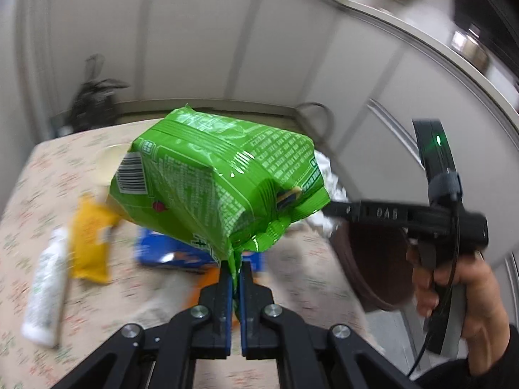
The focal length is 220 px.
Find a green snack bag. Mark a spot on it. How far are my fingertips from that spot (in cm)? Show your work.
Where the fingertips would meet: at (234, 270), depth ~ 13.1 cm
Green snack bag: at (223, 185), depth ~ 9.8 cm
Forward = object depth - fingertip depth = 9.8 - 13.1 = -3.3 cm
Right of the fingertips ~ -0.5 cm
Down from the fingertips ~ -4.7 cm
Straight-line distance = sqrt(forward**2 + right**2 + down**2) = sqrt((-3.3)**2 + (-0.5)**2 + (-4.7)**2) = 5.8 cm
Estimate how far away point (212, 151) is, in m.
0.11
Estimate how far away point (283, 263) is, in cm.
34.3
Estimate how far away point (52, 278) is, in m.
0.20
